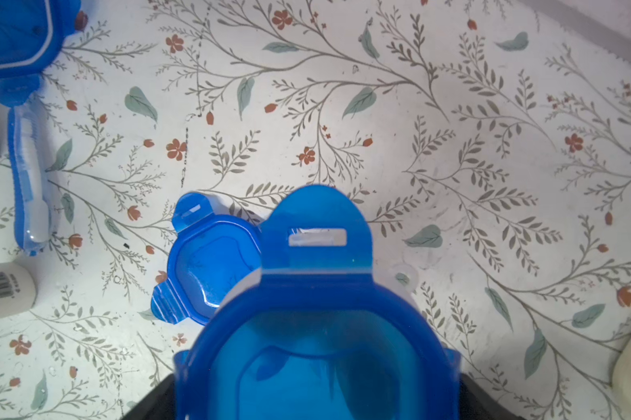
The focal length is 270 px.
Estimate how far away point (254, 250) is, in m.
0.223
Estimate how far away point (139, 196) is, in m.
0.226
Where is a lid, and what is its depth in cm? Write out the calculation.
Location: (214, 252)
Endpoints: (195, 320), (223, 215)
Size in pixels = √((223 - 195)² + (320 - 215)²) = 109 px
Physical size ≈ 8.3 cm
Distance = focal length · physical size / size in pixels = 270 · 8.3 / 109 = 20.6 cm
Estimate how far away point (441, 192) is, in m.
0.227
